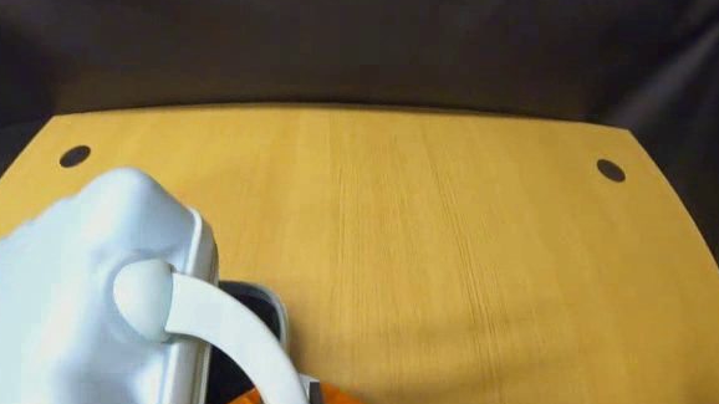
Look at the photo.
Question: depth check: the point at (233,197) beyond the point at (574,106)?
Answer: no

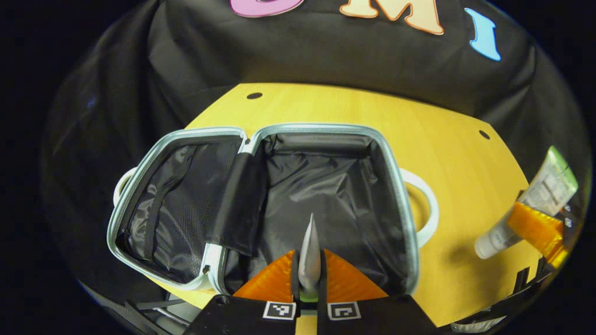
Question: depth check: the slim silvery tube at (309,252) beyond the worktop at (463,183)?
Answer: no

